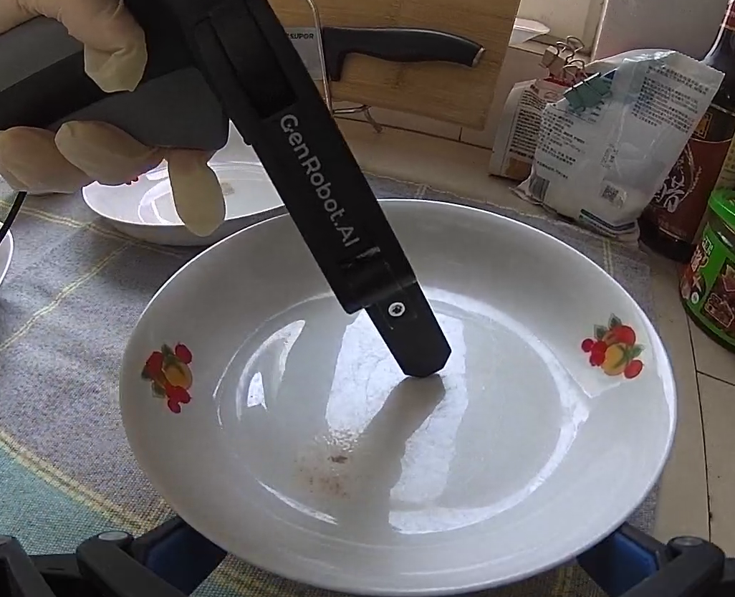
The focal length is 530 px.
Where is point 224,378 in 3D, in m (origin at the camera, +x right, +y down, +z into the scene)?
(-0.046, 0.025, 0.167)

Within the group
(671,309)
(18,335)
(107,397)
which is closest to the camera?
(107,397)

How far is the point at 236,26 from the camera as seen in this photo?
0.12 metres

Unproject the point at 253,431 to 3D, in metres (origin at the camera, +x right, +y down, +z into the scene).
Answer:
(-0.034, 0.038, 0.151)

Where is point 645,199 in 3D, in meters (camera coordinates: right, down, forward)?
(0.195, -0.076, 0.339)

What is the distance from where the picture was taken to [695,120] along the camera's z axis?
0.30 metres

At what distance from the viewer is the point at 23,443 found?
194 mm

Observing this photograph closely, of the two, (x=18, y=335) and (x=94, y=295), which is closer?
(x=18, y=335)

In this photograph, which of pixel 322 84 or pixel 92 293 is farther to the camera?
pixel 322 84

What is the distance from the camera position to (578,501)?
0.11 m

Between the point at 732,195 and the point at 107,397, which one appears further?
the point at 732,195

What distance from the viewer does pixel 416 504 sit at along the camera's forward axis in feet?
0.43

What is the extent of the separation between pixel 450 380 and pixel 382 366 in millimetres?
22

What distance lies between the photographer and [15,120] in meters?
0.14

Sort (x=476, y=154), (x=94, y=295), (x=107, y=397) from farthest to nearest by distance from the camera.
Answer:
1. (x=476, y=154)
2. (x=94, y=295)
3. (x=107, y=397)

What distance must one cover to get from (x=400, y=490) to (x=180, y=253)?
22.9cm

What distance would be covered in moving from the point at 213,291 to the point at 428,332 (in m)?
0.08

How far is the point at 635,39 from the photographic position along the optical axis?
0.38 metres

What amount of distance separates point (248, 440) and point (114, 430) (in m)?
0.10

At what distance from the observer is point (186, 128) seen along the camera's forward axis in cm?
16.4

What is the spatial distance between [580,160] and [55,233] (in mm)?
377

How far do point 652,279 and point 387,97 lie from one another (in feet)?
0.80

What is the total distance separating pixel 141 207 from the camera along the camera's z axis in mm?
349
